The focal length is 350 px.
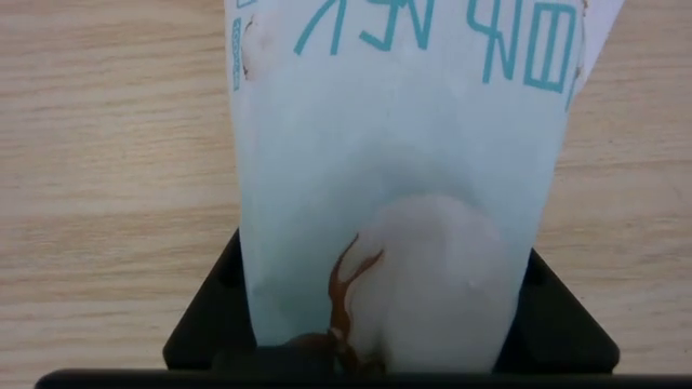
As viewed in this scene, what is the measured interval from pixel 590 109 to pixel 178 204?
17.2 centimetres

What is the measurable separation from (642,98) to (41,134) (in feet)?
0.826

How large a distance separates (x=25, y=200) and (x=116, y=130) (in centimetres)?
5.0

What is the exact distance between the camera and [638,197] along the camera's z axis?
0.136 meters

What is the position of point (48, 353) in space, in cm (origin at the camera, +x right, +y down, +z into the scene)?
(-12.4, 6.6, 14.9)

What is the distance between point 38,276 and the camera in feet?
0.494

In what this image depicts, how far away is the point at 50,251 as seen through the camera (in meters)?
0.151

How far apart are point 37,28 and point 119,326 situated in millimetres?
138

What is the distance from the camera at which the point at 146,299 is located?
14.7cm

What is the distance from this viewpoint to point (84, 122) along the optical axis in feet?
0.503

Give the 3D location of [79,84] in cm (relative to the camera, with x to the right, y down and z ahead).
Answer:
(-11.6, -4.9, 15.5)

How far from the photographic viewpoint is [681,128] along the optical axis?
0.448 feet

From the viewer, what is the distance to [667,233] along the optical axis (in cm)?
13.4

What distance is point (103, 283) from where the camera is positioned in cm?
14.9

